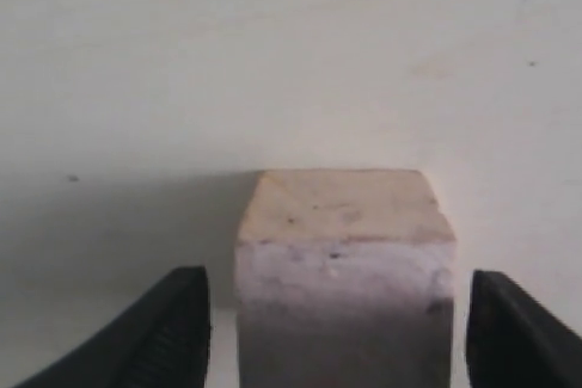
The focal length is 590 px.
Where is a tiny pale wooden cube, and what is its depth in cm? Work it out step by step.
Position in the image: (348, 296)
Edges: (237, 298), (453, 298)
Size in pixels = 453 - 237 = 216 px
Real size ≈ 3.8 cm
Depth = focal length · real size / size in pixels = 590 · 3.8 / 216 = 10.4 cm
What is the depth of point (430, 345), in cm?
10.6
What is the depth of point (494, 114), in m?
0.14
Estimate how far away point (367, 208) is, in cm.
11.8
